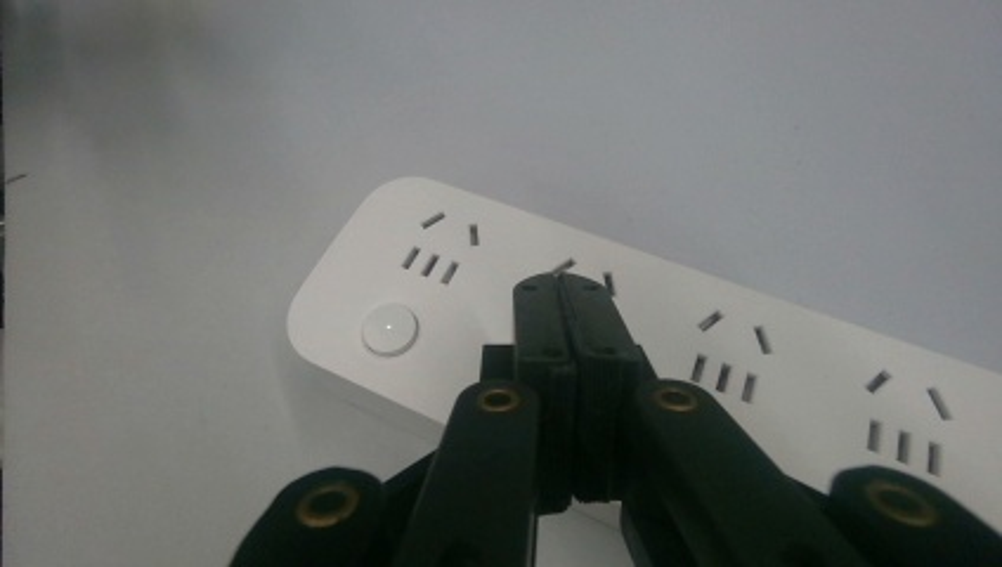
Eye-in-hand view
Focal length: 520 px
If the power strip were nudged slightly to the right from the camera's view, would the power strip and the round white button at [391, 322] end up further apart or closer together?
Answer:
Further apart
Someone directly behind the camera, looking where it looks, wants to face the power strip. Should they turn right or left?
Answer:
Right
